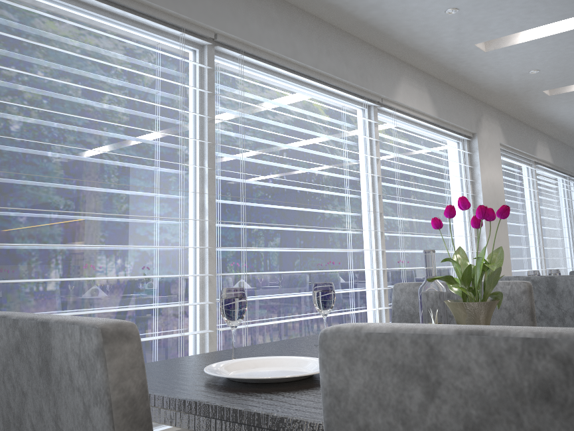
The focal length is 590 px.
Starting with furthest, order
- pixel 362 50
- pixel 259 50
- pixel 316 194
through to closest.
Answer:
pixel 362 50 → pixel 316 194 → pixel 259 50

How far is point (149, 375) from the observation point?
1024 mm

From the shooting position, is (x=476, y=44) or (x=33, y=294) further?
(x=476, y=44)

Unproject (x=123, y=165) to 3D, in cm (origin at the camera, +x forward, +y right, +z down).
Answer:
(282, -79, -24)

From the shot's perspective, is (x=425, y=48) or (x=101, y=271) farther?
(x=425, y=48)

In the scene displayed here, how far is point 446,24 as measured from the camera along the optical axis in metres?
4.09

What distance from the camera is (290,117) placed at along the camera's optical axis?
386cm

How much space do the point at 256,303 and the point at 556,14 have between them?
112 inches

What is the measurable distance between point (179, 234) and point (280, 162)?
102 cm

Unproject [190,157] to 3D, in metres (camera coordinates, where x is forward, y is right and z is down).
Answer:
(3.15, -0.52, -0.31)

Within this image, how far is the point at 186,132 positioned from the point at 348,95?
1.55 m

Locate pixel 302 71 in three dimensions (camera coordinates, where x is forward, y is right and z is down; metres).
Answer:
(3.78, 0.10, -0.94)

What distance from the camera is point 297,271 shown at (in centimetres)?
365

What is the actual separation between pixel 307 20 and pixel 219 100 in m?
0.93

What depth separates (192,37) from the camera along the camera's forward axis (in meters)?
3.09

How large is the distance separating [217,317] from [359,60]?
2190 mm

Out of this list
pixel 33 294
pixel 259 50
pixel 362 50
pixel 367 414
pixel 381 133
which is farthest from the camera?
pixel 381 133

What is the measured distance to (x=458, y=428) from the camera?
0.41 metres

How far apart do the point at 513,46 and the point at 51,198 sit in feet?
12.1

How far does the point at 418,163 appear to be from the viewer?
5.20 m

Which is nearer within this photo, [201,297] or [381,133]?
[201,297]

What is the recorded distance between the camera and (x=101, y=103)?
276 cm

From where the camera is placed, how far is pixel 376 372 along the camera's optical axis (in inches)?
17.2
